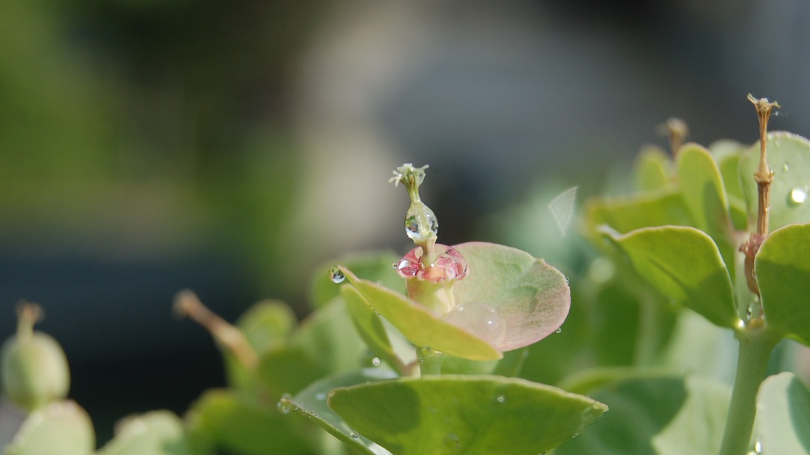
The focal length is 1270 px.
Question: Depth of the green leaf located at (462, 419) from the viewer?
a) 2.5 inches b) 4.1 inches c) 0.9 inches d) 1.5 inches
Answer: a

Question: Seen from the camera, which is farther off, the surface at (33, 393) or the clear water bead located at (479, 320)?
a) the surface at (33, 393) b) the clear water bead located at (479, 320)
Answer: a

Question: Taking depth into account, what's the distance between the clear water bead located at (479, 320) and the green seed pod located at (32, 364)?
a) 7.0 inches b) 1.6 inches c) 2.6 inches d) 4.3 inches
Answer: b

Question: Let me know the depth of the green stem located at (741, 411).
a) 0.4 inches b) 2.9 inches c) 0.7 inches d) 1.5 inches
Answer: b

